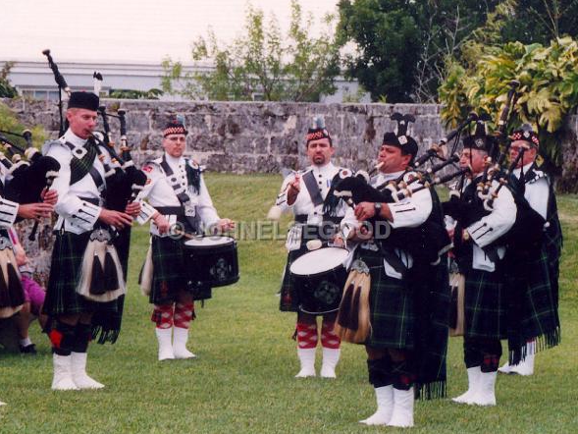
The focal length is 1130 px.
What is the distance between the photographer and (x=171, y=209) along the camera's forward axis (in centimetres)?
963

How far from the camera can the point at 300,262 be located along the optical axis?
804 centimetres

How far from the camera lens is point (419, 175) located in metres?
6.75

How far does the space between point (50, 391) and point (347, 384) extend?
221 cm

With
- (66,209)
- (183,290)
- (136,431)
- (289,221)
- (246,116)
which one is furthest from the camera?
(246,116)

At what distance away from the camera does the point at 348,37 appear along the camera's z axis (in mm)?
26644

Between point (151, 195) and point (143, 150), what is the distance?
40.2 ft

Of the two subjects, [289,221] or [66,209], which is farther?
[289,221]

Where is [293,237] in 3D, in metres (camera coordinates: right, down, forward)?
(0.04, 0.16, 8.94)

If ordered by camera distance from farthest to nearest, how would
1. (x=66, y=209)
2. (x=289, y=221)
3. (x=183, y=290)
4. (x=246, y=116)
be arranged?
(x=246, y=116) > (x=289, y=221) > (x=183, y=290) > (x=66, y=209)

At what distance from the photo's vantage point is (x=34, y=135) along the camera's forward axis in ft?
44.1

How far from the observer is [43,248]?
12404mm

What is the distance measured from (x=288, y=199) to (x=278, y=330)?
2776 millimetres

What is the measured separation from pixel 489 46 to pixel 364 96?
5618 millimetres

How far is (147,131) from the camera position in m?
21.6

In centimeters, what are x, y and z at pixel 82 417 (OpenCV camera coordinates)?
(-126, 123, 691)

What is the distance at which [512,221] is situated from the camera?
24.5 feet

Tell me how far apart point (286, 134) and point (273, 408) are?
47.9ft

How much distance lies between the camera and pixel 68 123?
8.10 metres

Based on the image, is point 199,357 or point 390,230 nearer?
point 390,230

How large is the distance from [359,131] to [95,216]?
520 inches

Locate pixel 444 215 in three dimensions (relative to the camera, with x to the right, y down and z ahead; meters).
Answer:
(0.99, -0.01, 7.25)

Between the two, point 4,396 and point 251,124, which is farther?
point 251,124
